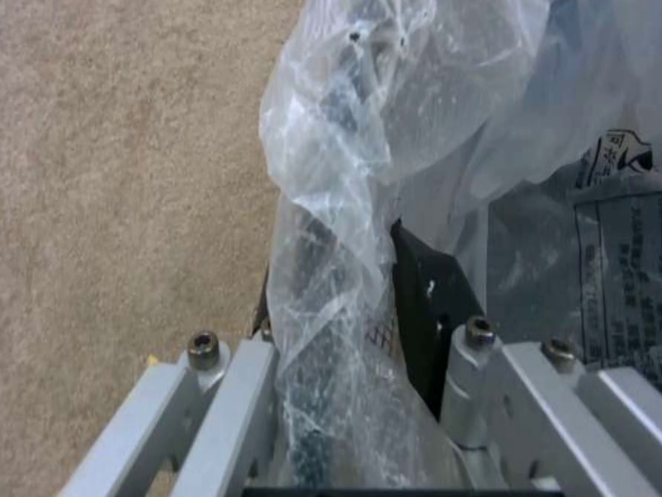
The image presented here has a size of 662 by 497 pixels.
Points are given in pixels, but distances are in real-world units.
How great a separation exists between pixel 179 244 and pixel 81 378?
0.384ft

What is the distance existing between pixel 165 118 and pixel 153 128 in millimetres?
13

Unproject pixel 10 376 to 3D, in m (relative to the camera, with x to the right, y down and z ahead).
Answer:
(-0.273, 0.082, 0.299)

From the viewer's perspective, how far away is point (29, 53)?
348 millimetres

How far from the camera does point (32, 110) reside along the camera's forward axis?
1.111ft

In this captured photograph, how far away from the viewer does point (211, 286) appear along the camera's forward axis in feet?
1.011

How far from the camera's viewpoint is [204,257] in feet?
1.024

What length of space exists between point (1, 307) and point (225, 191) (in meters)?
0.211

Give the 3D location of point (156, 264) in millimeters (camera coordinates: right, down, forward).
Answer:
(-152, 10, 312)

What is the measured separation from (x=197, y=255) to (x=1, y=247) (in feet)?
0.595

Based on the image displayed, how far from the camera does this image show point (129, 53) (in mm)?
345

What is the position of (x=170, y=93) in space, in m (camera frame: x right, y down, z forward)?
(-0.150, -0.108, 0.336)

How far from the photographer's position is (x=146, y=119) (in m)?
0.334

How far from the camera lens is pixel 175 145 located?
0.329 meters

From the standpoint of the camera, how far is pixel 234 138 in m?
0.327

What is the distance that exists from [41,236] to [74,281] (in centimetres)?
4.6

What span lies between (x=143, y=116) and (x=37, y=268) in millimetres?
138

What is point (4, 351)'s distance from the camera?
0.302 m
